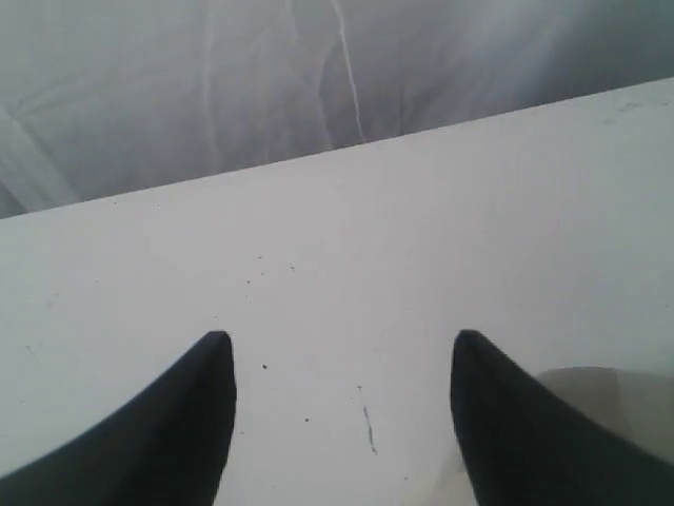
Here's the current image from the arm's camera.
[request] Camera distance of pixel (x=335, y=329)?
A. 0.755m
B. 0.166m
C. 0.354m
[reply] C
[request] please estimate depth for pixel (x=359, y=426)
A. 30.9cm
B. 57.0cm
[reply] A
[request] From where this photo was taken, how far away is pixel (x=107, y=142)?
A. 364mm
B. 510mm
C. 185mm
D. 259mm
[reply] B
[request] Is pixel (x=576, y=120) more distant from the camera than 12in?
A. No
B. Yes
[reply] B
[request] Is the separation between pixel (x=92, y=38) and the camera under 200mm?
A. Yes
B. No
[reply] B
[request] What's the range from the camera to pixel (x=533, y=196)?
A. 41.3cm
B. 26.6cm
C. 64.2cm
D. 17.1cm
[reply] A
